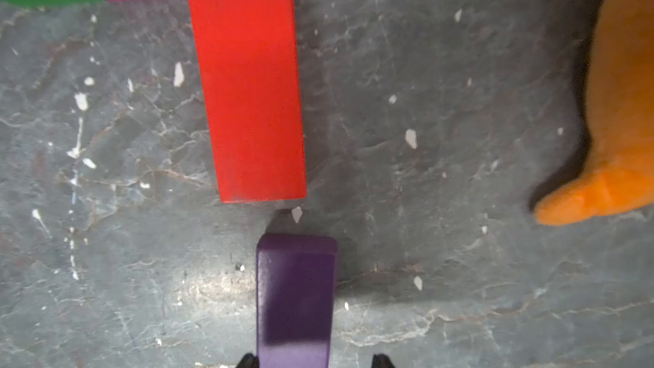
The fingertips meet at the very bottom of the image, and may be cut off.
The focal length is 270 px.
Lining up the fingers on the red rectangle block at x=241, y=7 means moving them 2.3 centimeters left and 10.2 centimeters up.
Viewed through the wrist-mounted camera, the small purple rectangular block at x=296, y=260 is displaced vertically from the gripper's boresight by 3.1 centimeters up.
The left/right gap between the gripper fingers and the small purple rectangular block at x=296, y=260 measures 0.9 centimeters left.
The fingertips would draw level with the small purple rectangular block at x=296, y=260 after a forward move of 1.6 centimeters.
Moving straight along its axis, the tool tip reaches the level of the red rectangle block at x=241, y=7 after 2.8 centimeters.
